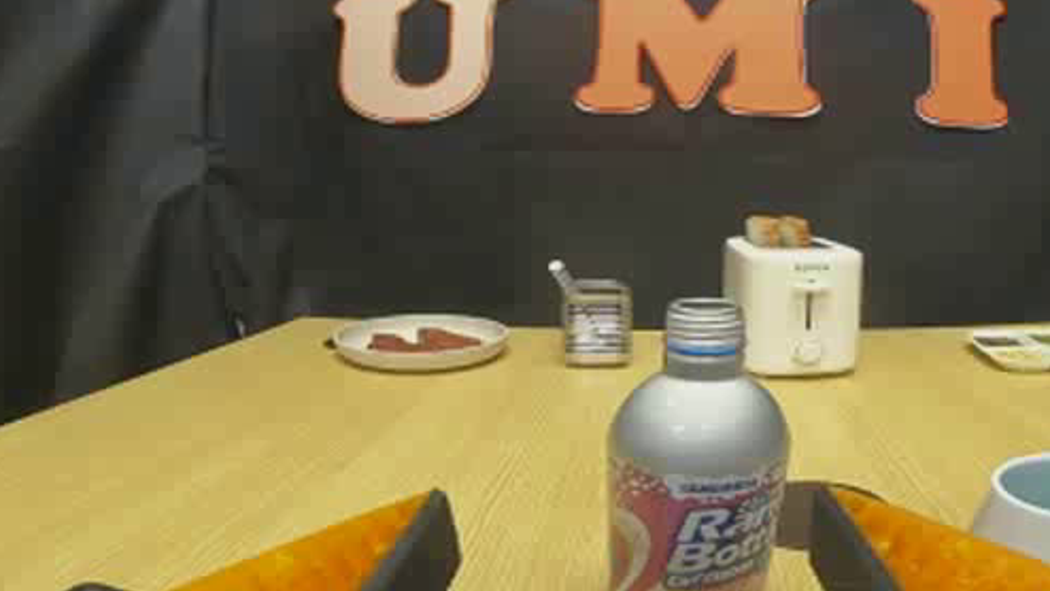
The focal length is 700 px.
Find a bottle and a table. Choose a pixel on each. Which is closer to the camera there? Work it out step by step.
Bottle: pixel (696, 490), depth ≈ 21.5 cm
Table: pixel (194, 449), depth ≈ 44.7 cm
Comparison: 21.5 < 44.7
Closer: bottle
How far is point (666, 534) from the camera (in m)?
0.220
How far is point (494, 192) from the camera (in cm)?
97.1
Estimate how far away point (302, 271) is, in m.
1.031
